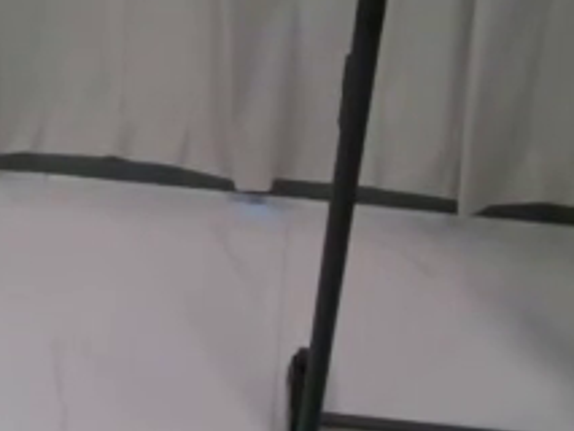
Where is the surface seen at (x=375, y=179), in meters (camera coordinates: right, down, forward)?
(0.162, -0.063, 1.670)

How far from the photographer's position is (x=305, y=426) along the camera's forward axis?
1023 millimetres

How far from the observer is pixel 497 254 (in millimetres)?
1577

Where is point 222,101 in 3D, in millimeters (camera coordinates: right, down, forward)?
(-118, -202, 1601)

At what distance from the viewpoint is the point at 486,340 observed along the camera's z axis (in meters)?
1.36

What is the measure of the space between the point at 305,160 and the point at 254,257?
267mm

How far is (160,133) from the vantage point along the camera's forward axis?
166.1 cm

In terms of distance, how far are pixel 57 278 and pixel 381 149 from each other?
650mm

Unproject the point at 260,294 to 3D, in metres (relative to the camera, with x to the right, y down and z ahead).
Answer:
(-0.043, 0.128, 1.388)

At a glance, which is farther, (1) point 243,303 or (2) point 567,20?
(2) point 567,20

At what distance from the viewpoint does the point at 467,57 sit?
1.57 metres

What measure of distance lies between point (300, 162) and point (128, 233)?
0.36 meters

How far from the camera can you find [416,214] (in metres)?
1.67

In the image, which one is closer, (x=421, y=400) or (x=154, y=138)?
(x=421, y=400)

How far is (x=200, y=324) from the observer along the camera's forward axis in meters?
1.30

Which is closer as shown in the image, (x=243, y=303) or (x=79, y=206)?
(x=243, y=303)

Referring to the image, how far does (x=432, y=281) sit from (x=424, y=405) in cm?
32.1

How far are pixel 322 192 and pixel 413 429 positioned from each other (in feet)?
2.10

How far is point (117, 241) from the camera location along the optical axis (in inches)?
57.89

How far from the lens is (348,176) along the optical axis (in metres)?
0.85

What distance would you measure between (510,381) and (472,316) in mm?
153
